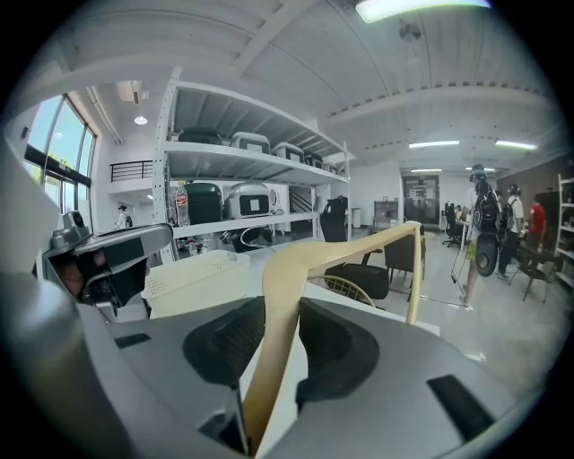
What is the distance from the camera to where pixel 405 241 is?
1.07 m

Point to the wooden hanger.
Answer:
[359,243]

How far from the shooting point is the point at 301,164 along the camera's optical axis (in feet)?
3.42

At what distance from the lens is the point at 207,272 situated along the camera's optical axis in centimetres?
55.4

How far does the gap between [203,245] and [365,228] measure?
5.38 meters

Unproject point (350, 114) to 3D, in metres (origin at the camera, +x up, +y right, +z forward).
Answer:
(2.117, 1.186, 1.830)

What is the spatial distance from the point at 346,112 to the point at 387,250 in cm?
245.7

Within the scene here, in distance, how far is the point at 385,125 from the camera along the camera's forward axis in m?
2.05

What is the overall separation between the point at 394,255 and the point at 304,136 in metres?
1.58

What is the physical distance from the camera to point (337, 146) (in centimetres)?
146.5

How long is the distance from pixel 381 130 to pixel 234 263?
3898 mm

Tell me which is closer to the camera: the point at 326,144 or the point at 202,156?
the point at 202,156

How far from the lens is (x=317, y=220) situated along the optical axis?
219.0cm

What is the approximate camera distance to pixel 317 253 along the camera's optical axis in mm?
146

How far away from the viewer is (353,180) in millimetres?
4716

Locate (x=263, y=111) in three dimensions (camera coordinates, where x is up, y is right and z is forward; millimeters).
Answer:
(910, -156, 817)

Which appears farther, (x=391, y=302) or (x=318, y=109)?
(x=318, y=109)

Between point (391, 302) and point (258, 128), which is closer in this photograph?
point (258, 128)
